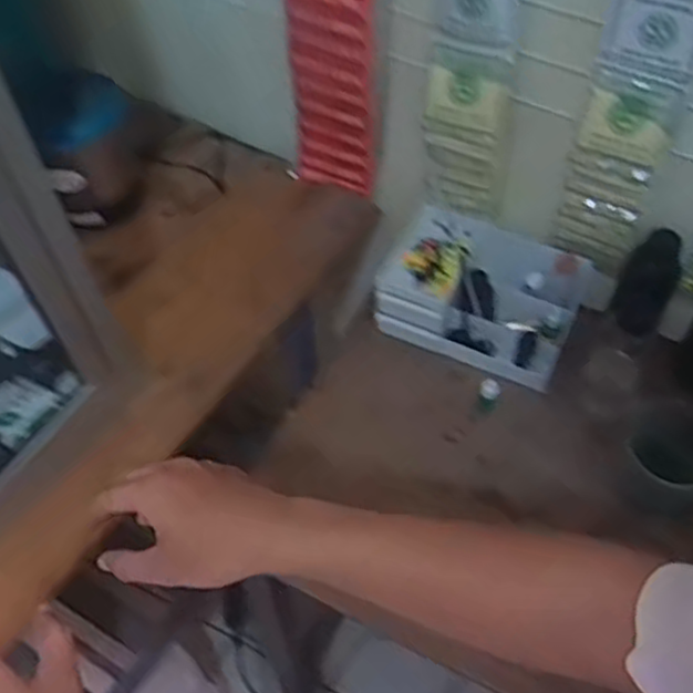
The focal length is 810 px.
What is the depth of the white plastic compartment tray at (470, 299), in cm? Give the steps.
Endpoints: (385, 261), (569, 332)
Real size ~ 24.1 cm
Size in pixels = sqrt((569 - 385)**2 + (332 - 261)**2) = 197 px
Depth = focal length * real size / size in pixels = 810 * 24.1 / 197 = 99.1 cm
